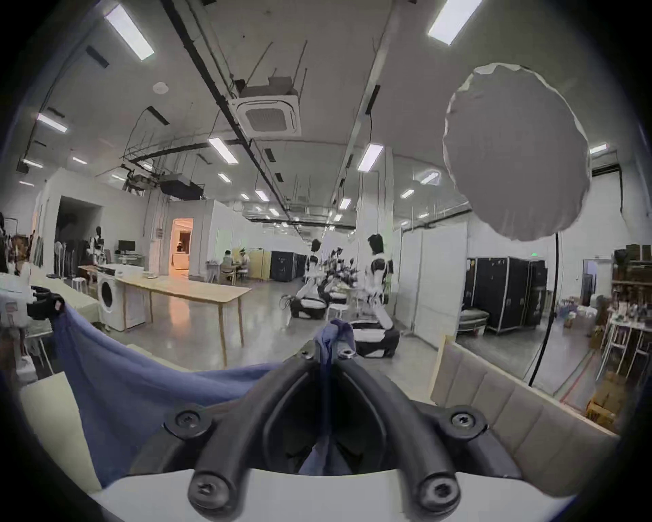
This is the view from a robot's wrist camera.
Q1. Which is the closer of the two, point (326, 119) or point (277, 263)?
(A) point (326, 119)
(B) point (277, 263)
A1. A

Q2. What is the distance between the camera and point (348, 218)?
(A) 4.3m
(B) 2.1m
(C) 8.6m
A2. C

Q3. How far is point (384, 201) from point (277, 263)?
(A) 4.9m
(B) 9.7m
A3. A

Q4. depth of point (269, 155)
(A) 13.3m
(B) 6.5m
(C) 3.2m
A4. B

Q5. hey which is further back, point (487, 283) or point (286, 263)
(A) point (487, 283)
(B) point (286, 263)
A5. B

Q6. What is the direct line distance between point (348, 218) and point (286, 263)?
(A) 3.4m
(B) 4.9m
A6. A

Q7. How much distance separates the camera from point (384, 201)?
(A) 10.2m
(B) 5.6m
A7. B

